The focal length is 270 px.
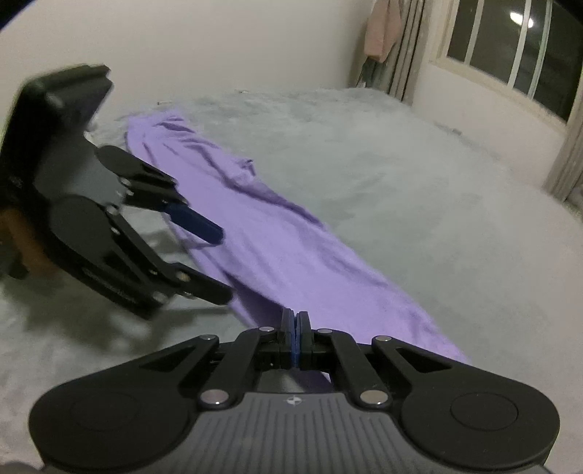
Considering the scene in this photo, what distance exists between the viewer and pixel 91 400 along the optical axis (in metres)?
0.041

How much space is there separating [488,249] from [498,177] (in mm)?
581

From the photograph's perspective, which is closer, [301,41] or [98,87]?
[98,87]

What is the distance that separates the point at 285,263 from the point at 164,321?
11.7 centimetres

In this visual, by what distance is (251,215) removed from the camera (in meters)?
0.288

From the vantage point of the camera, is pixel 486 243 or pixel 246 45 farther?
pixel 246 45

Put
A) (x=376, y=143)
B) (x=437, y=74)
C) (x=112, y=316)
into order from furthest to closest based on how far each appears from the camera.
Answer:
(x=437, y=74)
(x=376, y=143)
(x=112, y=316)

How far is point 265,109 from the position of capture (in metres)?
0.620

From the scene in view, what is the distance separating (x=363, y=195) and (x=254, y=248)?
0.202 meters

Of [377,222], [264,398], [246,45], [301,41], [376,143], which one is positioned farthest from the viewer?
[301,41]

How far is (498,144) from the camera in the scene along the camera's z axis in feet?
5.467

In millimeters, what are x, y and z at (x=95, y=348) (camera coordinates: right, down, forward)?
(-142, 66, 145)

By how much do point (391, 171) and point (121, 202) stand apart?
45.1 cm

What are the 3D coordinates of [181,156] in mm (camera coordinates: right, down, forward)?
(-173, -147, 365)

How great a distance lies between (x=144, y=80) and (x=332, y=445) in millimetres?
1415

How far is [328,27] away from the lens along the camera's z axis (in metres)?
1.524

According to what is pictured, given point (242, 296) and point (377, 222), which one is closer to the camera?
point (242, 296)

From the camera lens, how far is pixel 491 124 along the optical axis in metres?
1.637

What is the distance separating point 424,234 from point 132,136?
501mm

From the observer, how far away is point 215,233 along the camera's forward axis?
0.232 m

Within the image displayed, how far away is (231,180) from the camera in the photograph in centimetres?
32.4

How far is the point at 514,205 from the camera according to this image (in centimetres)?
54.2

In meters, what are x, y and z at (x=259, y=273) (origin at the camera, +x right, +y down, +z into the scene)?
(-0.031, 0.016, 0.231)
